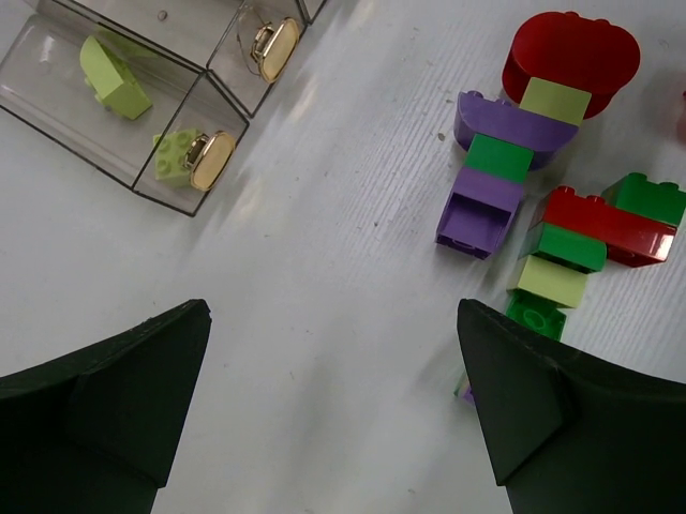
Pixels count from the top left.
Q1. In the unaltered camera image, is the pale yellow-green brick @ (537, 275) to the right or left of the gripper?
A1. Right.

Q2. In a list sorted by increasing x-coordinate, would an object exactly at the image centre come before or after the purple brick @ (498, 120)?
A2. Before.

